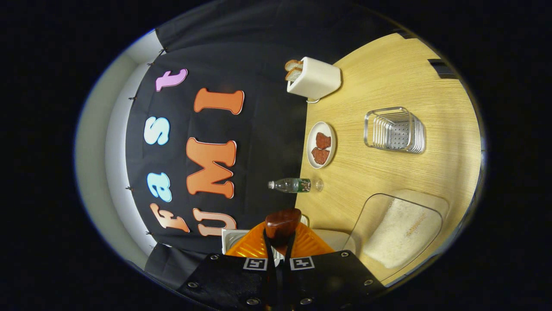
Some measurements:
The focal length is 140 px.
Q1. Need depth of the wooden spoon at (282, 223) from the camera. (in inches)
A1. 3.7

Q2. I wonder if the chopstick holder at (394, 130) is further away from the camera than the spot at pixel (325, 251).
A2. Yep.

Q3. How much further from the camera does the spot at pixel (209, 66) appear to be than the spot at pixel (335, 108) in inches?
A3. 4.8

